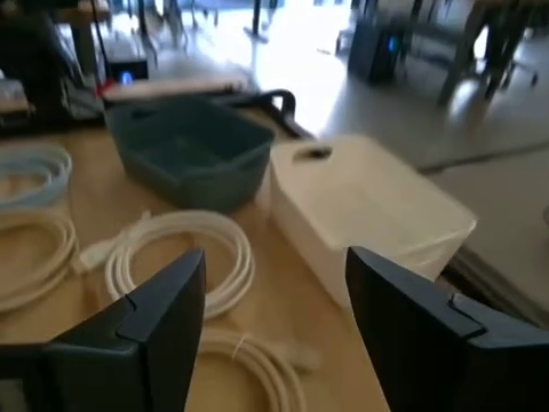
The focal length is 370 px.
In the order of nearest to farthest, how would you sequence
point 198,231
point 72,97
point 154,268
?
point 154,268 → point 198,231 → point 72,97

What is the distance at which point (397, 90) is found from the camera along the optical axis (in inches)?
124.22

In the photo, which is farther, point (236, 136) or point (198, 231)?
point (236, 136)

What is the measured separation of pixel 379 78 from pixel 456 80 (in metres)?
0.596

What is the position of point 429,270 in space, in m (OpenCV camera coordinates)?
(0.146, 0.061, 0.363)

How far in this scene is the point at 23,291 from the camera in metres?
0.333

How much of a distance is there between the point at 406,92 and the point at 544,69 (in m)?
1.683

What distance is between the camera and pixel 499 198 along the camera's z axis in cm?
207.1

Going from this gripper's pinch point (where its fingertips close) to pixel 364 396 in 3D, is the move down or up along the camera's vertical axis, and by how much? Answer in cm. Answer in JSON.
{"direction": "down", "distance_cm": 13.3}

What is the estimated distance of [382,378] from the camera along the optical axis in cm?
9.6

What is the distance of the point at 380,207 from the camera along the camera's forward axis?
0.469 meters

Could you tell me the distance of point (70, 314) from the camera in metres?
0.320

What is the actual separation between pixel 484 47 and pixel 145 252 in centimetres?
341.6

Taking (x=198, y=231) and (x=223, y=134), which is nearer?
(x=198, y=231)

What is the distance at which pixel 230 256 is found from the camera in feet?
1.313

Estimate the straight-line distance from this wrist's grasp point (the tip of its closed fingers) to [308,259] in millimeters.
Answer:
295

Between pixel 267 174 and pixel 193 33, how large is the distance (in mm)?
3685

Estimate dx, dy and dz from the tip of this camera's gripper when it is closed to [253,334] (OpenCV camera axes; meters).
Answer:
(-0.022, 0.095, 0.219)

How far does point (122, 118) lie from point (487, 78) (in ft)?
11.193

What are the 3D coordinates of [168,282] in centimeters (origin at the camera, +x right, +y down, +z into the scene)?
(-2.4, 1.7, 8.2)

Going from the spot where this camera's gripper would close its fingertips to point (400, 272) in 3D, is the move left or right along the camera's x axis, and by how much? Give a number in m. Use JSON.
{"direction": "right", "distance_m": 0.028}

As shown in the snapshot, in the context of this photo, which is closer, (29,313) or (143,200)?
(29,313)

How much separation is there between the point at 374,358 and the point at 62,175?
46.0 cm

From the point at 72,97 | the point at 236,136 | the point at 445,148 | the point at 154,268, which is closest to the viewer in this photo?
the point at 154,268

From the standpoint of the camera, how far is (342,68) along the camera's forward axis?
3.497 meters

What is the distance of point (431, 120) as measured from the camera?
2762 mm

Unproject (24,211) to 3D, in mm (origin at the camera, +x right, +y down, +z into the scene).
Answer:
(-287, 6, 409)
